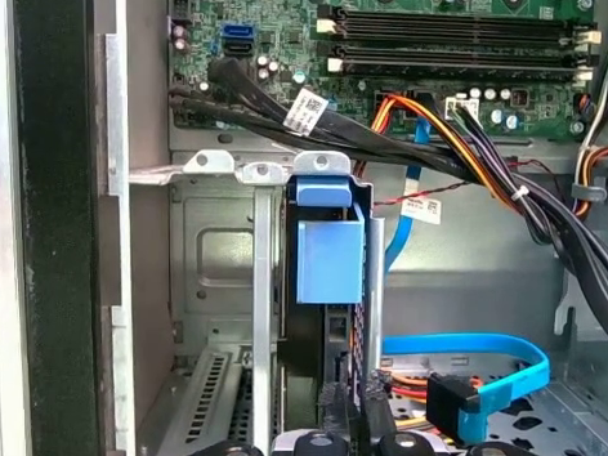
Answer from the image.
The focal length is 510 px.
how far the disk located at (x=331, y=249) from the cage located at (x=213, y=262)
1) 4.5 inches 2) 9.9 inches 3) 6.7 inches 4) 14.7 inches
3) 6.7 inches
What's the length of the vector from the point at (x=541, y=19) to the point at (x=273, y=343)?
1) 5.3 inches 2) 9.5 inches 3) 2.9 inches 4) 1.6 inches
2) 9.5 inches
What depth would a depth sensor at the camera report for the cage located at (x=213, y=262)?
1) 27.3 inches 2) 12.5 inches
2) 12.5 inches
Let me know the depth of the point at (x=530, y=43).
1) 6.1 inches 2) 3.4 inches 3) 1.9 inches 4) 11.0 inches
4) 11.0 inches
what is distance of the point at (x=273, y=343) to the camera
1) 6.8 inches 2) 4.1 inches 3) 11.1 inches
1) 6.8 inches
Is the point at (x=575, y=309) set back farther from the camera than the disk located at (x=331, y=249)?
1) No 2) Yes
2) Yes
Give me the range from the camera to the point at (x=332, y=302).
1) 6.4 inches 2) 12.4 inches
1) 6.4 inches
